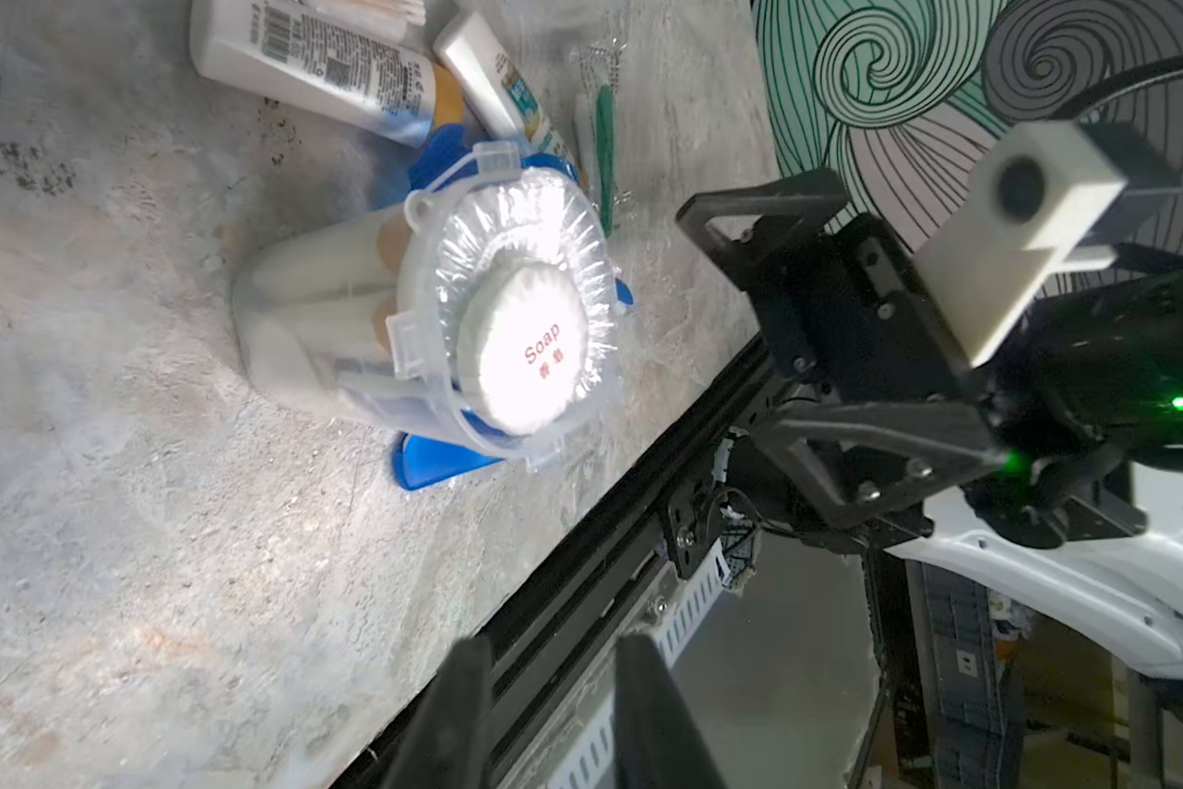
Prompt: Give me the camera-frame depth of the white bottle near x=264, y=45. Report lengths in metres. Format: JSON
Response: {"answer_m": 0.237}

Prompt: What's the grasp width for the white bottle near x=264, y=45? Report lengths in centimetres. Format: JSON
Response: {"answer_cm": 3.7}

